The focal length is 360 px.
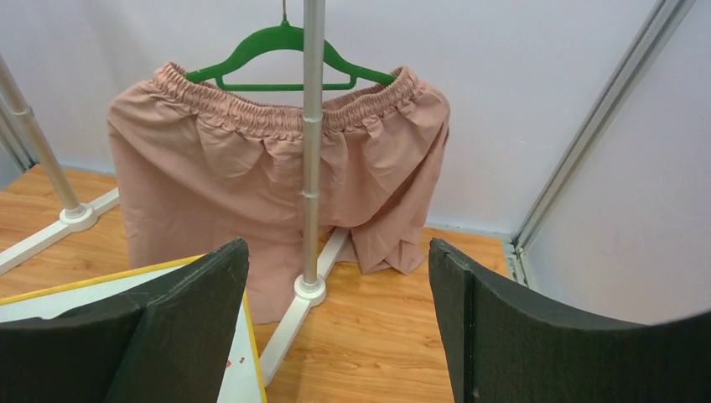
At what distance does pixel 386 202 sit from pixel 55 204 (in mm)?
710

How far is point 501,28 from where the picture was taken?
0.566 m

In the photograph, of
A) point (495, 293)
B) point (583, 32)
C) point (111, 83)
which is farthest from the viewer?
point (111, 83)

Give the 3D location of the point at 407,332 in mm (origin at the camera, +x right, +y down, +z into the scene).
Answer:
(98, 232, 631)

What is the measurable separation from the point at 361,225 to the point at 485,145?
0.290m

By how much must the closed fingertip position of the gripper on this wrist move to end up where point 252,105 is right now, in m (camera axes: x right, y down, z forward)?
(-0.106, -0.125, 0.257)

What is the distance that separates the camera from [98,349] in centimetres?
6.2

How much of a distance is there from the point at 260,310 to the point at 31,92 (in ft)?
2.200

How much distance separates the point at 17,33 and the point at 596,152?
3.548 ft

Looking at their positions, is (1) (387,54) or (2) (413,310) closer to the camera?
(1) (387,54)

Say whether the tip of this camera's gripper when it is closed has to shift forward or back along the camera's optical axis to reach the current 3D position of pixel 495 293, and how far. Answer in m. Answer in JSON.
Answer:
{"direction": "back", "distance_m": 0.061}

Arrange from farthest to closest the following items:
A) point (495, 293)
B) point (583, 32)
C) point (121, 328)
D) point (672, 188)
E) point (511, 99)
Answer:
point (511, 99) > point (583, 32) > point (672, 188) > point (495, 293) > point (121, 328)

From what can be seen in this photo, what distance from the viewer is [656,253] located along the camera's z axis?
48.8 cm

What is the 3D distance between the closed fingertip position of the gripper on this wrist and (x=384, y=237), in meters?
0.481

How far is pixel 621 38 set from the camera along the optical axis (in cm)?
55.3

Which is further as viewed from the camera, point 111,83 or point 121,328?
point 111,83

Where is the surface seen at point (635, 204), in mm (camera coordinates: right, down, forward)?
(423, 7, 532)

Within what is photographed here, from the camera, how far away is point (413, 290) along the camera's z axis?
696 mm

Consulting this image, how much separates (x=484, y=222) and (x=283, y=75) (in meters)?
0.543

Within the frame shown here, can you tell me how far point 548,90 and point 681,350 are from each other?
26.94 inches

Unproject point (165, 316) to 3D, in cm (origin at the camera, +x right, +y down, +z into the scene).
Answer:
(-4.3, 2.7, 8.3)

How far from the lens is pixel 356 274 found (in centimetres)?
70.9

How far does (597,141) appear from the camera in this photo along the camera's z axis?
0.636 m

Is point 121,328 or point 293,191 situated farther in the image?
point 293,191

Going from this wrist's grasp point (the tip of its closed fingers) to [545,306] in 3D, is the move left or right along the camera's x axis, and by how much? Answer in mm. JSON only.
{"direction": "right", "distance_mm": 49}

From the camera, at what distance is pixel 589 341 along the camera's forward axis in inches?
1.95

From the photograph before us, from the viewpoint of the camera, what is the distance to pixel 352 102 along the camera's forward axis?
43.7 centimetres
